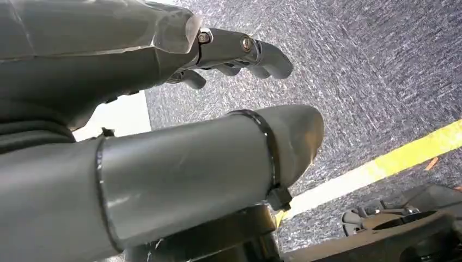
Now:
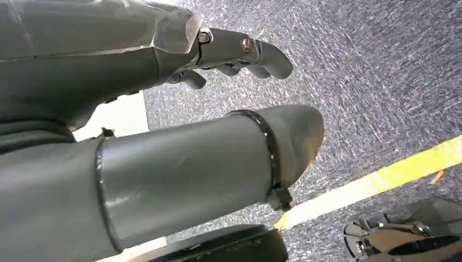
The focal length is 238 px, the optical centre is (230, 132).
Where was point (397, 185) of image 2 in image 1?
[393, 173]
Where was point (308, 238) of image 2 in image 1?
[308, 227]
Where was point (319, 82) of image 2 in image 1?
[316, 74]
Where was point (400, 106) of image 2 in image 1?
[395, 95]
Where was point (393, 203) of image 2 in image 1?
[389, 190]
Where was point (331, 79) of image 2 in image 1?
[328, 71]
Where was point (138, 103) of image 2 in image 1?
[140, 101]
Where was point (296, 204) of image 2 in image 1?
[296, 195]
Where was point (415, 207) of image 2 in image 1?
[410, 194]
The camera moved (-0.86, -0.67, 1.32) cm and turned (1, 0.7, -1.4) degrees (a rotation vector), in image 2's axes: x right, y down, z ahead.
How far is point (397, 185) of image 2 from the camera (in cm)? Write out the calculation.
Match in image 1: (393, 173)
Lens distortion: small
With the camera's turn undone = (393, 173) rotated by (-1, -0.7, 1.4) degrees = (388, 181)
Parallax in x = 388 - 397 = -9 px, too small to triangulate
Depth by eye: about 49.3 cm
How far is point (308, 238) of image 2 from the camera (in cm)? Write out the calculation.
Match in image 1: (308, 227)
Lens distortion: small
With the camera's turn undone = (308, 227) rotated by (-1, -0.7, 1.4) degrees = (303, 233)
Parallax in x = 303 - 308 = -5 px, too small to triangulate
Depth by eye: about 61.8 cm
